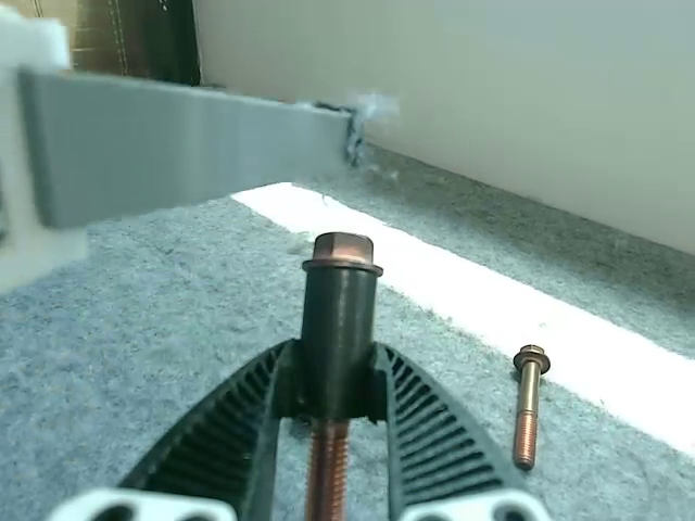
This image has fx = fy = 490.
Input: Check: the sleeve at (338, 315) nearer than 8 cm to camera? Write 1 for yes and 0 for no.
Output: 0
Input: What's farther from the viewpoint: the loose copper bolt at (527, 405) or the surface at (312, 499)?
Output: the loose copper bolt at (527, 405)
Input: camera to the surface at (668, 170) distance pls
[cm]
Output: 39.9 cm
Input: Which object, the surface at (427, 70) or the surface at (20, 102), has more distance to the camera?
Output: the surface at (427, 70)
